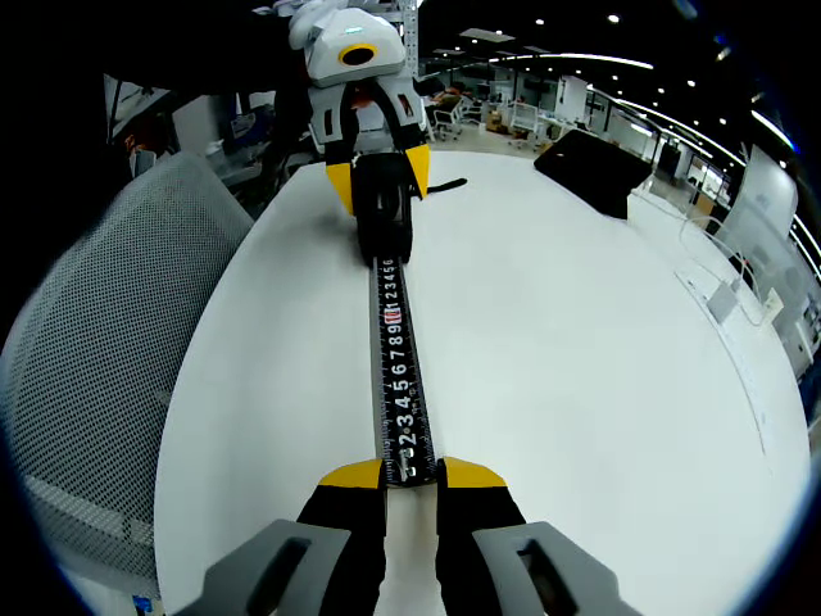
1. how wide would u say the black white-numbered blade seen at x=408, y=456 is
approx. 0.023 meters
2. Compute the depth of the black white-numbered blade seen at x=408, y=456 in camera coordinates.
approx. 0.116 meters
